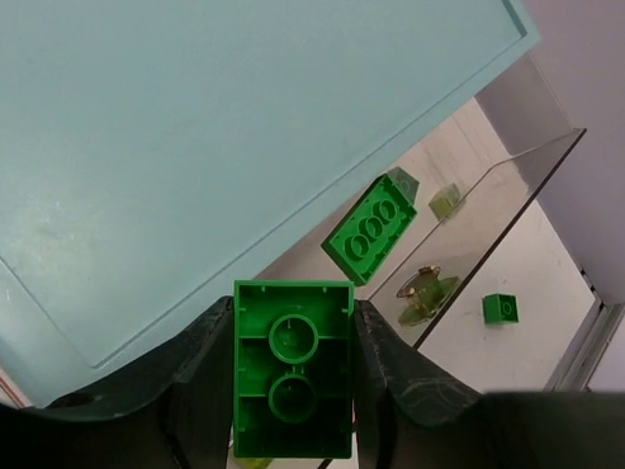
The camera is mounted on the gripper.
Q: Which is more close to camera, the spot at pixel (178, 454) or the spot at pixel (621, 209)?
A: The spot at pixel (178, 454)
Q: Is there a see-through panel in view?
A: Yes, there is.
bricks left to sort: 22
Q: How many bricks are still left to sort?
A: 22 bricks
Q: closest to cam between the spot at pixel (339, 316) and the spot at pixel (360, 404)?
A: The spot at pixel (360, 404)
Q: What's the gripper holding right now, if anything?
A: It's holding a green toy brick with its hollow underside facing the camera.
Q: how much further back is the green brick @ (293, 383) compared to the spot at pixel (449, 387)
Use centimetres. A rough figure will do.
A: 5 cm
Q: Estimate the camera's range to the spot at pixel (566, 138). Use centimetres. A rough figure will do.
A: 33 cm
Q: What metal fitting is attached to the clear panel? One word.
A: Knob
